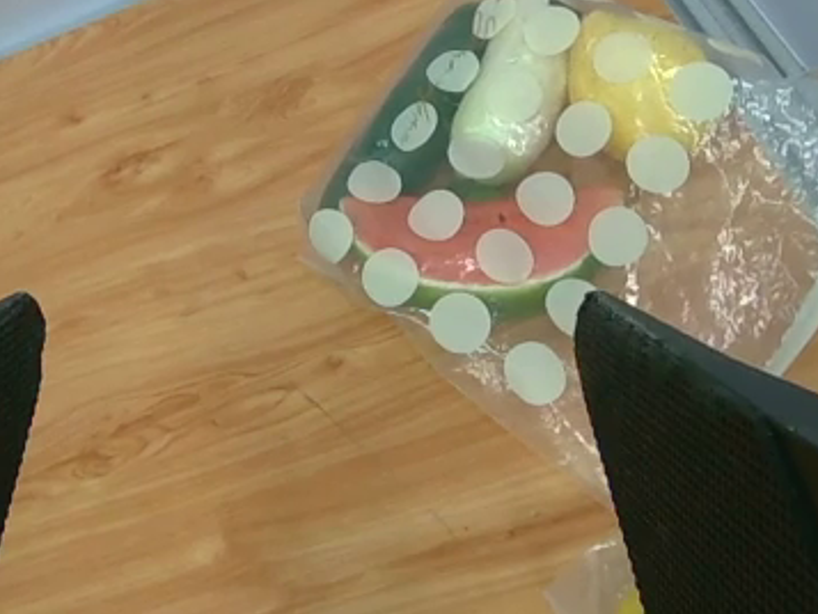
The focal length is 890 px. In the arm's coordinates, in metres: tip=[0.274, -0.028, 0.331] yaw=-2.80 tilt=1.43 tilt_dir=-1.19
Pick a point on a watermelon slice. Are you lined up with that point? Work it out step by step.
Watermelon slice: pixel (450, 264)
Spot straight below the gripper: (505, 593)
Offset right in the picture: about -0.005 m
Offset up in the picture: about 0.145 m
Picture right, in the arm's axes = (cos(yaw), sin(yaw)) = (cos(-2.80), sin(-2.80)) = (-0.942, -0.335)
Picture up, in the arm's axes = (-sin(yaw), cos(yaw)) = (0.335, -0.942)
Move = offset right * picture right + offset up * picture up = -0.005 * (-0.942, -0.335) + 0.145 * (0.335, -0.942) = (0.053, -0.135) m
New position = tip + move = (0.274, -0.028) + (0.053, -0.135) = (0.327, -0.163) m
Distance to move = sqrt(0.053^2 + (-0.135)^2) = 0.145 m
Lined up (within 0.02 m)? 0.145 >= 0.02, so no
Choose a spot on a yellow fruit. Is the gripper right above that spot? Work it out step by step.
Yellow fruit: pixel (649, 49)
Spot straight below the gripper: (505, 593)
Offset right in the picture: about 0.109 m
Offset up in the picture: about 0.245 m
Picture right, in the arm's axes = (cos(yaw), sin(yaw)) = (cos(-2.80), sin(-2.80)) = (-0.942, -0.335)
Picture up, in the arm's axes = (-sin(yaw), cos(yaw)) = (0.335, -0.942)
Move = offset right * picture right + offset up * picture up = 0.109 * (-0.942, -0.335) + 0.245 * (0.335, -0.942) = (-0.021, -0.267) m
New position = tip + move = (0.274, -0.028) + (-0.021, -0.267) = (0.253, -0.295) m
Distance to move = sqrt((-0.021)^2 + (-0.267)^2) = 0.268 m
Lined up (within 0.02 m)? 0.268 >= 0.02, so no
